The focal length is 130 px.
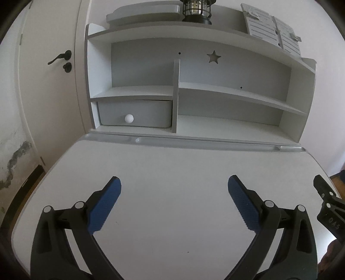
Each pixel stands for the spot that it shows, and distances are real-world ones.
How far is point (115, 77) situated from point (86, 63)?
0.161 meters

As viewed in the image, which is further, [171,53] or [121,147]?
[171,53]

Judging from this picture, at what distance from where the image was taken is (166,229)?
0.487 feet

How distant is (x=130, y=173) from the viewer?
0.234 m

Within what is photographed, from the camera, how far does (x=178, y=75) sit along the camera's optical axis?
0.931 ft

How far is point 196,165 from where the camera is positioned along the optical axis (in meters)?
0.262

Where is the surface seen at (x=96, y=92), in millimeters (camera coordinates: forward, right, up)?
(347, -241, 153)

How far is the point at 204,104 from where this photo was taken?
1.513ft

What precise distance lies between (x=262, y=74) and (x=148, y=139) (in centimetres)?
47.8

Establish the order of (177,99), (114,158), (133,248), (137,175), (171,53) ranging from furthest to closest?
(171,53) → (177,99) → (114,158) → (137,175) → (133,248)

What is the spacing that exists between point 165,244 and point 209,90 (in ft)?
1.081

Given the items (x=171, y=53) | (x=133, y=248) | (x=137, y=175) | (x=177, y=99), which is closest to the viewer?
(x=133, y=248)

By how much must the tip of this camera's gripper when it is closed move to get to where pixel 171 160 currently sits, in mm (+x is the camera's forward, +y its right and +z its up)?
(143, -2, -4)

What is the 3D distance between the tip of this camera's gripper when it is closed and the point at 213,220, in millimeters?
102

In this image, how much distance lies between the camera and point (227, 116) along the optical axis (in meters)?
0.478

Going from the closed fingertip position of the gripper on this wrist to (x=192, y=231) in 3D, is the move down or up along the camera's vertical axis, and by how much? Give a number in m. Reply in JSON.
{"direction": "down", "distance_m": 0.086}

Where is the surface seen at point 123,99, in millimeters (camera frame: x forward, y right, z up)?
(331, -134, 113)

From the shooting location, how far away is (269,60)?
339 millimetres

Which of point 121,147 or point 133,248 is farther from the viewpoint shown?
point 121,147

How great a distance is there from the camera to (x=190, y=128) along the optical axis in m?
0.396

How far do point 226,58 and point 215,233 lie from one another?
0.486 meters

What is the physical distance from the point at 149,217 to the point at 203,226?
0.075 metres

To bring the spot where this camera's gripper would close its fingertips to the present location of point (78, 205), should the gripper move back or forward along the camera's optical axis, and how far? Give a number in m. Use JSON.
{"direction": "back", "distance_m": 0.069}

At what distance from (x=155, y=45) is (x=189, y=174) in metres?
0.414

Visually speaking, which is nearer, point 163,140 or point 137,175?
point 137,175

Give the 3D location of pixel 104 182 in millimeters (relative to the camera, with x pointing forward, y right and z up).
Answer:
(210, -125, -75)

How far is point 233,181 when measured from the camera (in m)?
0.095
